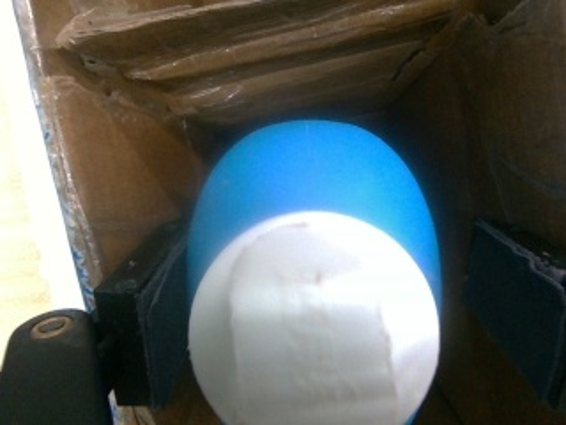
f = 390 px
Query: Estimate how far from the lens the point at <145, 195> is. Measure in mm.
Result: Looks like 88 millimetres.
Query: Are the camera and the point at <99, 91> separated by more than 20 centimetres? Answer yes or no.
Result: no
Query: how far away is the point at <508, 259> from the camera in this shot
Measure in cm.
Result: About 7.6 centimetres.
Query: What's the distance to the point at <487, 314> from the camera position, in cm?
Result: Estimated at 8.6 centimetres.
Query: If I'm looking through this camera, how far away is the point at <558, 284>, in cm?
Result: I'd say 6.4 centimetres.
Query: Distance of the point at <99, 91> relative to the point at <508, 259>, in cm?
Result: About 9.8 centimetres.
